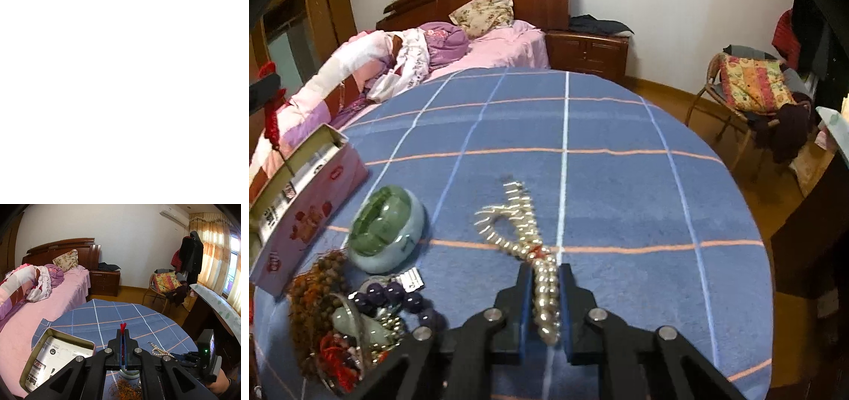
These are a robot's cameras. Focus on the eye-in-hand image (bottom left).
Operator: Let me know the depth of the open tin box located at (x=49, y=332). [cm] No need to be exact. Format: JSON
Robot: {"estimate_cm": 20}
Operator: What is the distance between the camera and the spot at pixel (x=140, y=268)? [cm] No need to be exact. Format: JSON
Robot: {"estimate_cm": 190}
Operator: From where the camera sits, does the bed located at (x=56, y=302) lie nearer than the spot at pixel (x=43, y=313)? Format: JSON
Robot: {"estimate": false}
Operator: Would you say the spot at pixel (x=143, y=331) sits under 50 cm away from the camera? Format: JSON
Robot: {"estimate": true}
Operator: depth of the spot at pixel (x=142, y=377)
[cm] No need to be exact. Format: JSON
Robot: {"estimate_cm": 5}
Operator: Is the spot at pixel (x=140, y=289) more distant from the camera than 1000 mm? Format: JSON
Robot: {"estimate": true}
